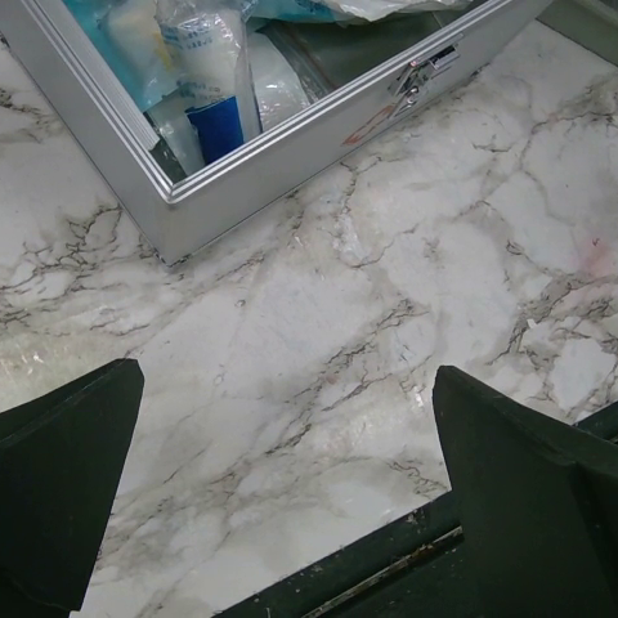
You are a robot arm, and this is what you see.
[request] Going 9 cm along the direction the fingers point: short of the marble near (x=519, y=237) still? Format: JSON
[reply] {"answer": true}
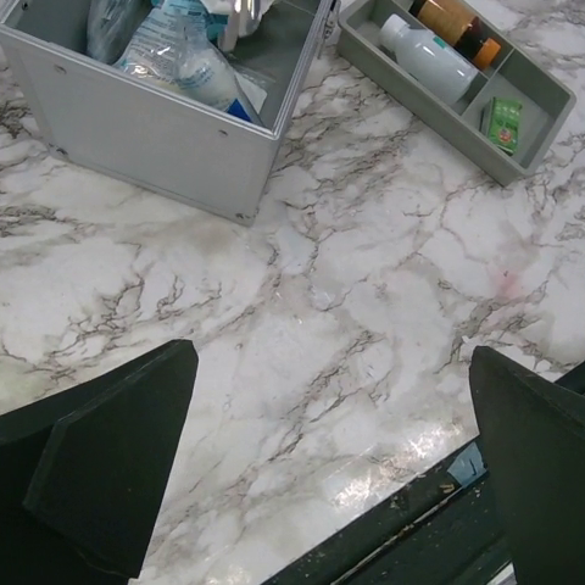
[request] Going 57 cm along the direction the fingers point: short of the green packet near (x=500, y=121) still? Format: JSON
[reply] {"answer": false}
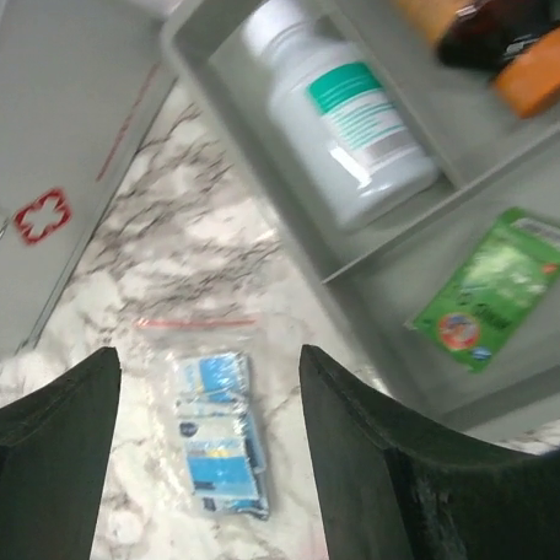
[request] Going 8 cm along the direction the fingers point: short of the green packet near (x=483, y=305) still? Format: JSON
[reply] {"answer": false}
